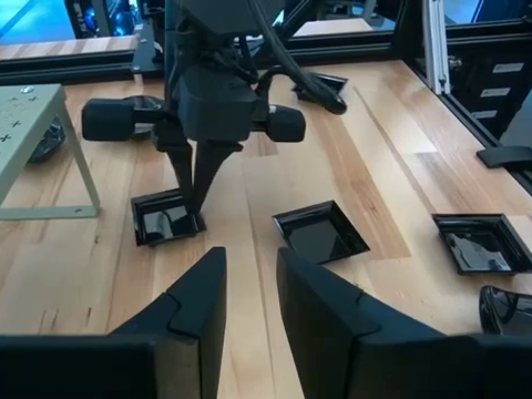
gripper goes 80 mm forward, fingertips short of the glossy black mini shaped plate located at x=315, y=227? yes
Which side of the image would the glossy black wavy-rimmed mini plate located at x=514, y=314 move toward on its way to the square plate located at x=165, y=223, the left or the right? left
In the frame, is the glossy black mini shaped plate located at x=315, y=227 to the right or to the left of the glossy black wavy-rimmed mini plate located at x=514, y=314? left
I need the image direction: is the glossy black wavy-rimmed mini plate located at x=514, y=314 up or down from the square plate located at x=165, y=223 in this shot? down
